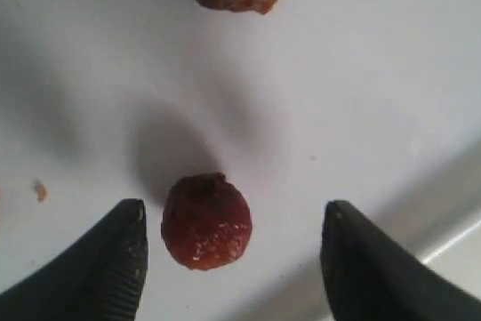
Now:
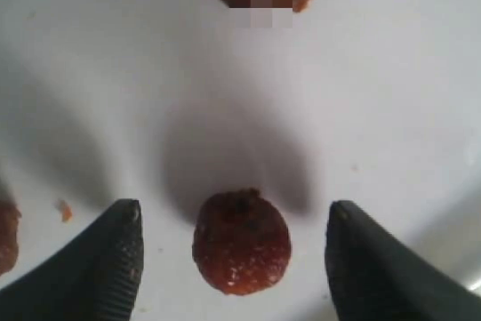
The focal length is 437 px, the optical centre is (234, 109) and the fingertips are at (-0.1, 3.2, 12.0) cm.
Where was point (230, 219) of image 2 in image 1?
[197, 200]
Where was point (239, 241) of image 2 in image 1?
[205, 220]
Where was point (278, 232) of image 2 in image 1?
[241, 212]
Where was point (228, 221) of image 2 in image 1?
[196, 202]
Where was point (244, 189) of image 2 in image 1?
[211, 173]
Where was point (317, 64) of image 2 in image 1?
[281, 61]
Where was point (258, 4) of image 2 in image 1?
[228, 6]
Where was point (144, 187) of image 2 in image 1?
[117, 170]
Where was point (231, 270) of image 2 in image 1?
[196, 246]
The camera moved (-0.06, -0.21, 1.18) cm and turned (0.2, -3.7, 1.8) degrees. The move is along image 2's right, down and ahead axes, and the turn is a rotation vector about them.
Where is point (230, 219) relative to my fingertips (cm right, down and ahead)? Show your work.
In image 1: (197, 200)
Lens distortion: small
With the camera's turn undone = (197, 200) rotated by (-0.2, 3.7, -1.8) degrees = (228, 202)
Parallax in y = 202 - 219 = -17 px
Pixels from centre = 202 - 109 = 93 px
Depth = (focal length * move down - pixels from centre * move ahead) / parallax = (437 * (-0.21) - 93 * 1.18) / (-17) = (-91.77 - 109.74) / (-17) = -201.51 / (-17) = 11.9 cm
Right of the camera = (x - centre x) * depth / focal length = (230 - 234) * 11.9 / 437 = -0.1 cm
Down from the camera = (y - centre y) * depth / focal length = (219 - 109) * 11.9 / 437 = 3.0 cm
From the fingertips = (right, down, depth) - fingertips = (-0.1, 3.0, 11.9) - (-0.1, 3.2, 12.0) = (0.0, -0.2, -0.1) cm
Would closing now pinch that exact spot? yes
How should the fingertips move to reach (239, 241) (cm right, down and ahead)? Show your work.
In image 1: (205, 220)
Lens distortion: small
With the camera's turn undone = (205, 220) rotated by (-0.2, 3.7, -1.8) degrees = (237, 222)
Parallax in y = 222 - 241 = -19 px
Pixels from centre = 222 - 109 = 113 px
Depth = (focal length * move down - pixels from centre * move ahead) / parallax = (437 * (-0.21) - 113 * 1.18) / (-19) = (-91.77 - 133.34) / (-19) = -225.11 / (-19) = 11.8 cm
Right of the camera = (x - centre x) * depth / focal length = (239 - 234) * 11.8 / 437 = 0.1 cm
Down from the camera = (y - centre y) * depth / focal length = (241 - 109) * 11.8 / 437 = 3.6 cm
From the fingertips = (right, down, depth) - fingertips = (0.1, 3.6, 11.8) - (-0.1, 3.2, 12.0) = (0.2, 0.4, -0.2) cm
Would closing now pinch that exact spot? yes
